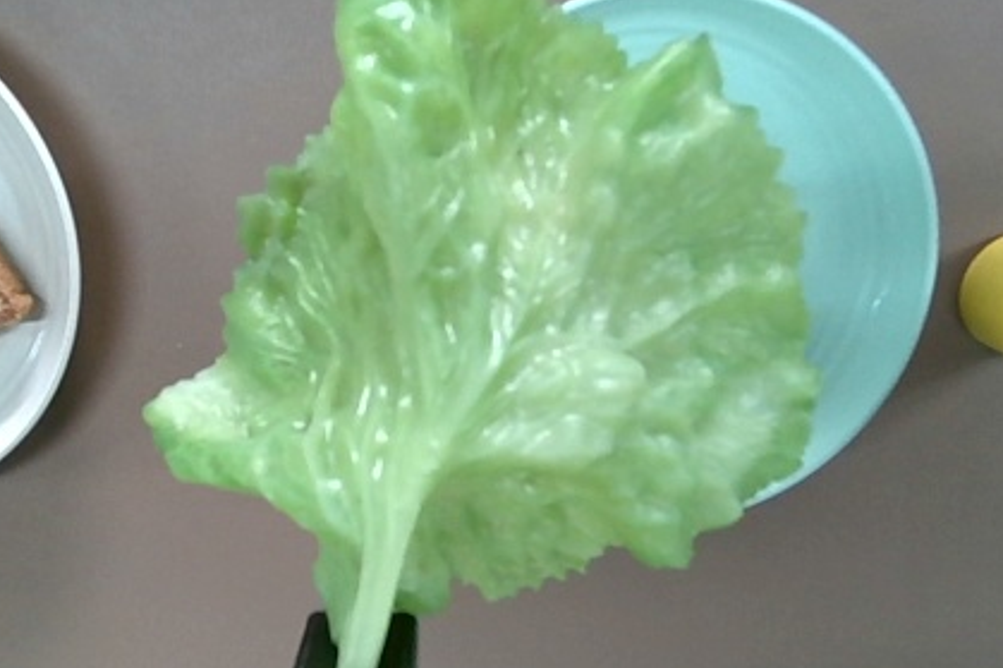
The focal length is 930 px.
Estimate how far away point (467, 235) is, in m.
0.14
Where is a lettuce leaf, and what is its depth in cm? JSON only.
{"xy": [494, 286], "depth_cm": 14.1}
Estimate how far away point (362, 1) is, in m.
0.14
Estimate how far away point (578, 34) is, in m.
0.15
